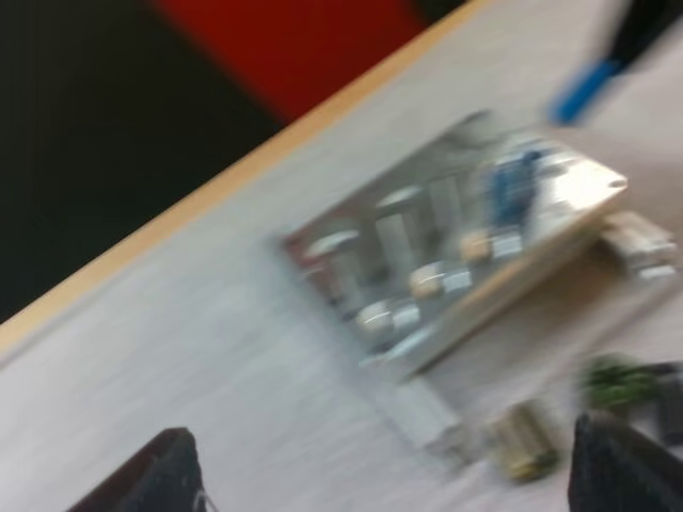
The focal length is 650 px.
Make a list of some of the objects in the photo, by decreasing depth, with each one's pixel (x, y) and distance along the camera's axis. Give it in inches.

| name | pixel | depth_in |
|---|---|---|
| silver metal cylinder | [445, 193] | 22.4 |
| silver metal cylinder | [401, 235] | 21.8 |
| blue plastic object | [513, 188] | 21.4 |
| gray metal tray | [411, 261] | 20.9 |
| silver metal cylinder | [338, 251] | 20.0 |
| silver metal cylinder | [383, 319] | 19.8 |
| green plastic object | [615, 383] | 16.9 |

